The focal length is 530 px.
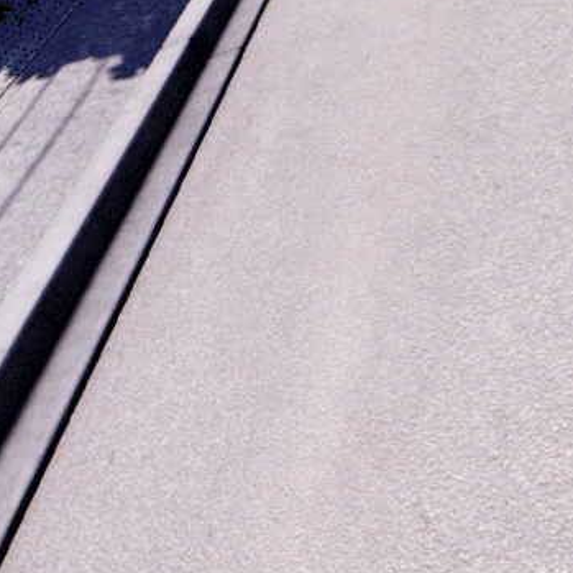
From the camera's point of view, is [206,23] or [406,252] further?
[206,23]

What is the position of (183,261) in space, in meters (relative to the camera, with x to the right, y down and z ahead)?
(-0.64, -0.14, 3.16)

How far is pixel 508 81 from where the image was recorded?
122 inches

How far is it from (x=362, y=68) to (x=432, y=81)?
0.63 m

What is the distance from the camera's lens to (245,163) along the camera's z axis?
3630 millimetres

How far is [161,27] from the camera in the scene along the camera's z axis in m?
6.81

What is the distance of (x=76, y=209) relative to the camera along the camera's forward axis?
3.53 metres

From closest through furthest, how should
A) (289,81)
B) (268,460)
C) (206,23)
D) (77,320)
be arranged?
(268,460)
(77,320)
(289,81)
(206,23)

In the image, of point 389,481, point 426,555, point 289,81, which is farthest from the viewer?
point 289,81

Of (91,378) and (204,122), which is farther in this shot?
(204,122)

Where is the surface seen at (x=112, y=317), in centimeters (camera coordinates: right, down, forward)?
(-103, 19, 299)

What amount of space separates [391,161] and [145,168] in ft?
6.33

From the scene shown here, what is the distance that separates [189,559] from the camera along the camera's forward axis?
6.10 ft

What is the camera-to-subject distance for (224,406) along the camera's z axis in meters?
2.30

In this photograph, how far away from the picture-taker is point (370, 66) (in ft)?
12.5

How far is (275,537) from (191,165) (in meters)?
2.84

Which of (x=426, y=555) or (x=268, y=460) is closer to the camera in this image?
(x=426, y=555)

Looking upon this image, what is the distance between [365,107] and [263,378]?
198cm

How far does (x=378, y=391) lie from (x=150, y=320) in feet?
4.66

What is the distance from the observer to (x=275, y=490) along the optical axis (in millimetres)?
1939

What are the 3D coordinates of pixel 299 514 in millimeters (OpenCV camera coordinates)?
(44, 835, 1840)

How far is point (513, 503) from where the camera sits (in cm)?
164

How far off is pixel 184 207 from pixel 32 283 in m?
1.10
